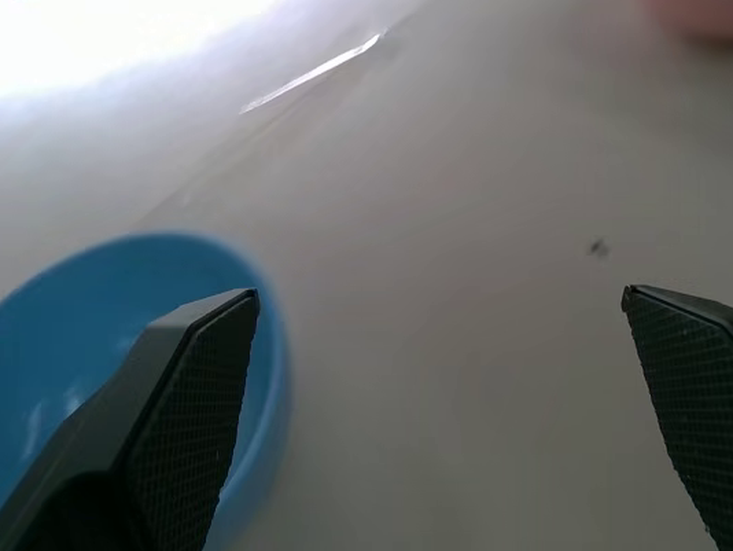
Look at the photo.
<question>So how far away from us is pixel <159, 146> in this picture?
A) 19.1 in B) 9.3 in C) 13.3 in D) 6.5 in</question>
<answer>C)</answer>
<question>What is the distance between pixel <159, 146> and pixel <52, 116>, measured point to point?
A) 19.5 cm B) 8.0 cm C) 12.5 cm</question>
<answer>C)</answer>
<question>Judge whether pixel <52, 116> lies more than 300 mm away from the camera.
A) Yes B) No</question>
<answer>A)</answer>
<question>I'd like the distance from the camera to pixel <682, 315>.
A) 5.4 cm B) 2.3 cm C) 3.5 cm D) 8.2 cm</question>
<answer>D)</answer>
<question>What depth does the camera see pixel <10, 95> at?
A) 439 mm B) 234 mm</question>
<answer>A)</answer>
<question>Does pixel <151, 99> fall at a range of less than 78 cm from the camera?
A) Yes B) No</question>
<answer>A)</answer>
